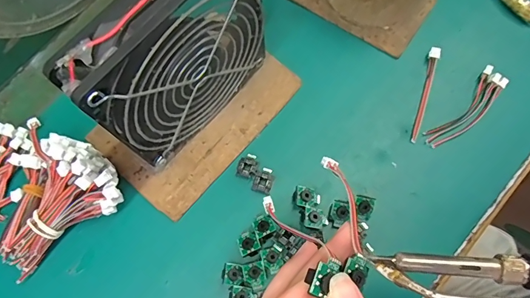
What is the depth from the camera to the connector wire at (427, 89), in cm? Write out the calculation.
Edges: (436, 46), (410, 142)
Actual size parallel to the image plane: about 7.4 cm
Apparent size = sqrt((436 - 410)^2 + (142 - 46)^2) = 99 px
Focal length: about 390 px
Distance from the camera = focal length * actual size / apparent size = 390 * 7.4 / 99 = 29.2 cm
